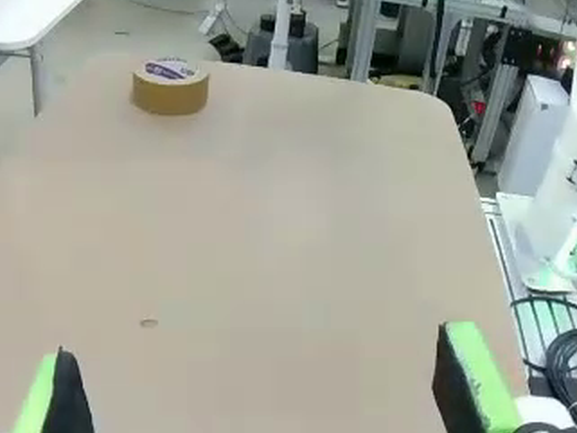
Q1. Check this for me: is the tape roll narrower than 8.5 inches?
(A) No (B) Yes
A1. B

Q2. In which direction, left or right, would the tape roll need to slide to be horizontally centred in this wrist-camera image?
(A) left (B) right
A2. B

